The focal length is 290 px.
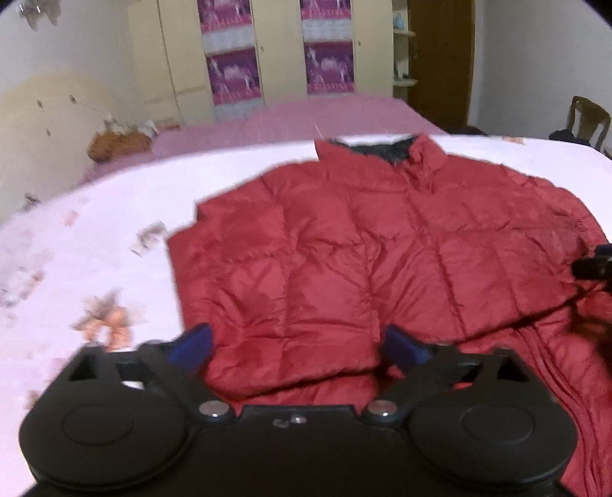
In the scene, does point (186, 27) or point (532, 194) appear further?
point (186, 27)

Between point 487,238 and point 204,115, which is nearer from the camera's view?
point 487,238

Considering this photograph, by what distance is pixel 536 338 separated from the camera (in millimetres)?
124

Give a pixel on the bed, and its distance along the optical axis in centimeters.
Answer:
(96, 268), 22.8 centimeters

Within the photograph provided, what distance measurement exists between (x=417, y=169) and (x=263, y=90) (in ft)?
6.434

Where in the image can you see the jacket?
(344,260)

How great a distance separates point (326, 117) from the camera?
1.286 metres

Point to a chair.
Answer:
(587, 119)

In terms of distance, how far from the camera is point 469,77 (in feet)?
6.948

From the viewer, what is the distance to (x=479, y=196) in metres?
0.239

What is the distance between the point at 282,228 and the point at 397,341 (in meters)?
0.134

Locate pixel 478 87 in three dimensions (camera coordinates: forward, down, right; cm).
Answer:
(216.5, -180.7, 187.7)

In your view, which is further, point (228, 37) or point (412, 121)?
point (228, 37)

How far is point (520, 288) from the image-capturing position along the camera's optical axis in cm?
15.9

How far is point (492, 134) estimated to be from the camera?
7.371 feet

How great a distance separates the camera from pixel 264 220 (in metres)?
0.223

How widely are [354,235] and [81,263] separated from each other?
0.887ft

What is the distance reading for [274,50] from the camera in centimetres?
162.9

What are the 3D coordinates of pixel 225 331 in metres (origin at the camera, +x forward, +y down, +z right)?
(0.159, 0.042, -0.044)

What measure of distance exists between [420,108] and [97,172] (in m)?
2.739
